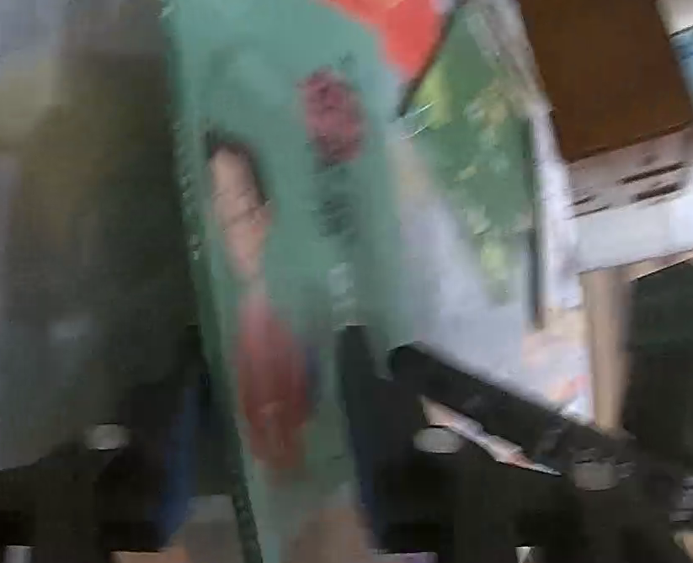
which is deeper point (39, 10) or point (10, 505)
Reply in plain English.
Answer: Point (39, 10) lies farther out.
Could you work out the distance between point (39, 10) and point (568, 505)? Reply in plain English.
Answer: approx 17.3 centimetres
So how far away from us is point (455, 73) in this picture? Reply in plain English.
Answer: 34.8 centimetres from the camera.
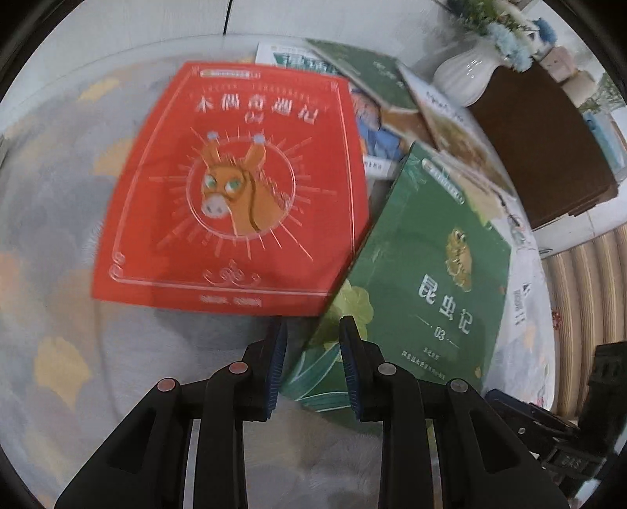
which is deeper point (258, 131) or point (372, 381)
Reply in plain English.
Answer: Point (258, 131) lies farther out.
Could you work out the distance between point (235, 212) and point (372, 381)? Reply in plain English.
Answer: approx 10.6 centimetres
So how far away from us is point (414, 165) in this picture? Reply in plain English.
Answer: 17.3 centimetres from the camera.
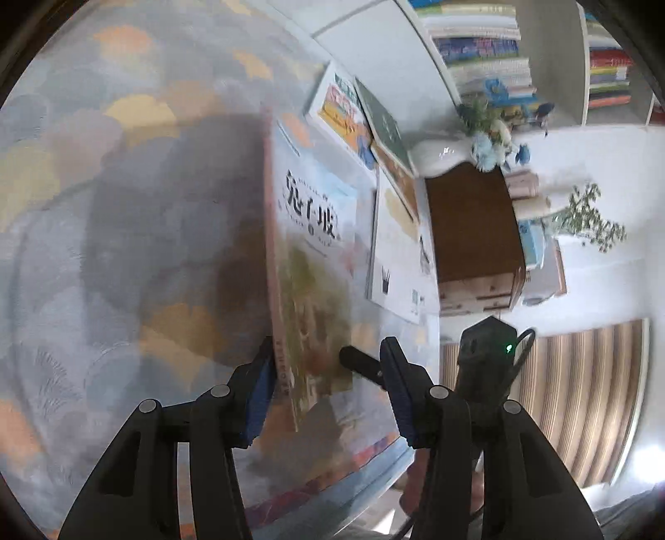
which is deeper point (523, 295) or point (513, 222)
Reply in plain English.
Answer: Point (523, 295) lies farther out.
Could you work out the distance between point (195, 389) and point (513, 222)? Reply in plain English.
Answer: approx 68.7 centimetres
So how far away from us is point (319, 292) in this picture? Reply in plain English.
Answer: 22.0 centimetres from the camera.
